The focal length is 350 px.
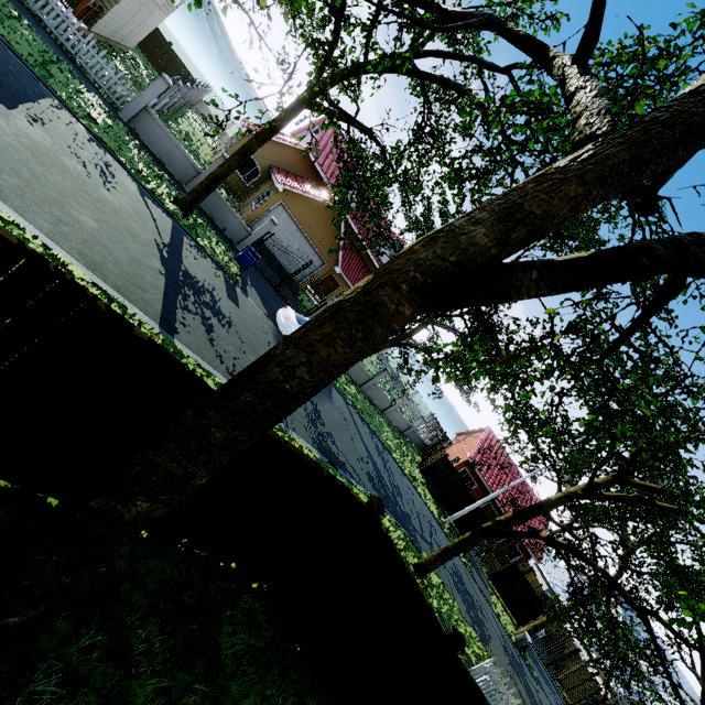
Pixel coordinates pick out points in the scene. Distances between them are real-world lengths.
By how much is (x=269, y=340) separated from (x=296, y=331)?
12562 mm

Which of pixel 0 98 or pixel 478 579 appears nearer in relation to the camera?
pixel 0 98

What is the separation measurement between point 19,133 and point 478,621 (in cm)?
2538

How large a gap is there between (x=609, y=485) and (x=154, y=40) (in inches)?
1555

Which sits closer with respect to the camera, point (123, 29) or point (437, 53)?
point (437, 53)

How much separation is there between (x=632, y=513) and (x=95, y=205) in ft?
66.5

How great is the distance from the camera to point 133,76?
765 inches

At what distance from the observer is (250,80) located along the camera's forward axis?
8.30 metres

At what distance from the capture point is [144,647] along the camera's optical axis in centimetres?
406

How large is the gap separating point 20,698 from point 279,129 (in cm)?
1562

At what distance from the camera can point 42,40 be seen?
466 inches

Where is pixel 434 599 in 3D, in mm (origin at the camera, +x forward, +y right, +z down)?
(13781, 3208, 9668)

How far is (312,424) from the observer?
13508 millimetres

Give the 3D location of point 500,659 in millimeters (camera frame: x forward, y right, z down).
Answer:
(17562, 7382, 15285)

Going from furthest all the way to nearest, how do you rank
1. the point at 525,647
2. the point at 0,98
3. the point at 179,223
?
1. the point at 525,647
2. the point at 179,223
3. the point at 0,98

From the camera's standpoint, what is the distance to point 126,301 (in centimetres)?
789

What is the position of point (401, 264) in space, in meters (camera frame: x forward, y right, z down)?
(2.38, 0.33, -0.59)

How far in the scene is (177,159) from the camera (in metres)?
15.7

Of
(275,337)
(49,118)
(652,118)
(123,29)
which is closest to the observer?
(652,118)

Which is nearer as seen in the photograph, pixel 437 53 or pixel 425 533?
pixel 437 53

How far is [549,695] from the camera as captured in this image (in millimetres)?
22391

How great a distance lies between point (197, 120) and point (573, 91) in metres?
35.9

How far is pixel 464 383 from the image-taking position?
81.1 ft
